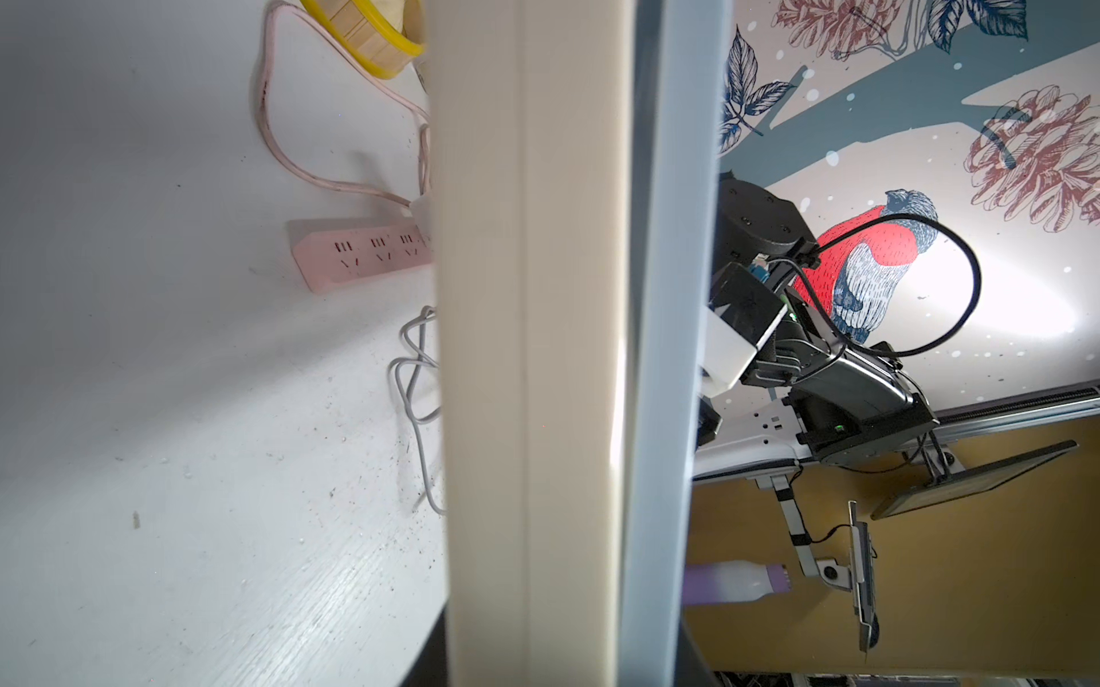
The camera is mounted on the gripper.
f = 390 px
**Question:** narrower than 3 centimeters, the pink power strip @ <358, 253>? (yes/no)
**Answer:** No.

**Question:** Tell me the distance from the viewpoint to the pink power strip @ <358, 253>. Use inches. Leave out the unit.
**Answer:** 13.9

